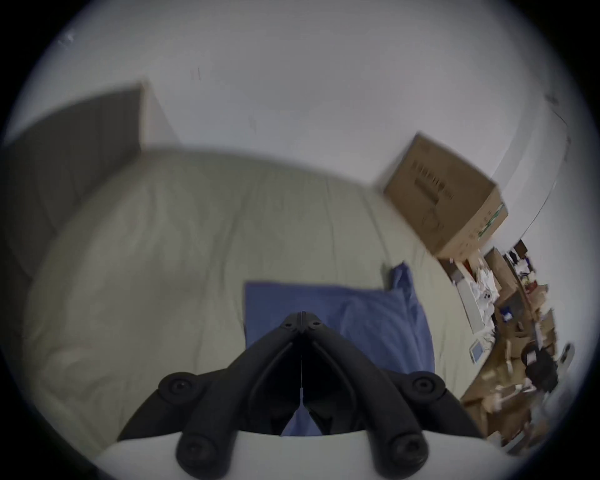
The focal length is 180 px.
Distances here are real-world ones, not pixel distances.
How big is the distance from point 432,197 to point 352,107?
2.047ft

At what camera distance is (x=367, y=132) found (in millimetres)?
815

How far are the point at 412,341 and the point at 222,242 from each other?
51.0cm

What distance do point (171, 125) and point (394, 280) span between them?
1139 millimetres

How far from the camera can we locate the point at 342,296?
0.386 m

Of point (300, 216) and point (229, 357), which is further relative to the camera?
point (300, 216)

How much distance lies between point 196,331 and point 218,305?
0.206ft

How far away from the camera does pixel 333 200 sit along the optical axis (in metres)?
0.709

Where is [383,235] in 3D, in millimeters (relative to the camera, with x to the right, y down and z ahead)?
(335, -23, 662)

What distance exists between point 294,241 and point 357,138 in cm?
75.1

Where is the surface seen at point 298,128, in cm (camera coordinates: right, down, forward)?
(-0.8, -55.2, 76.7)

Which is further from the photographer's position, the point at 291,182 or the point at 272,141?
the point at 272,141

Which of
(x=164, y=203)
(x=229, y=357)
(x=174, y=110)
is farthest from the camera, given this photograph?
(x=174, y=110)

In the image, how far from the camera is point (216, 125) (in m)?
0.670

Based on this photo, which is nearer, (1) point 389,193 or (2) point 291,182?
(2) point 291,182

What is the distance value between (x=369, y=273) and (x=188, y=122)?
99.8cm

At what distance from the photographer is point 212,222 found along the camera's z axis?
411 millimetres

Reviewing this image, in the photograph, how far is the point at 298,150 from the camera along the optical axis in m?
0.856

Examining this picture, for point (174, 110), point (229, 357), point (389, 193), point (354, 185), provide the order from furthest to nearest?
1. point (389, 193)
2. point (354, 185)
3. point (174, 110)
4. point (229, 357)

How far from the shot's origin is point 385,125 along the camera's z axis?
0.787m

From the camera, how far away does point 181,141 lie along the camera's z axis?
67.4 cm

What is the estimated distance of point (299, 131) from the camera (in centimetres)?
77.8

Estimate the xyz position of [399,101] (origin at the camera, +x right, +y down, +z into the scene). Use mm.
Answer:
(545, -765, 673)
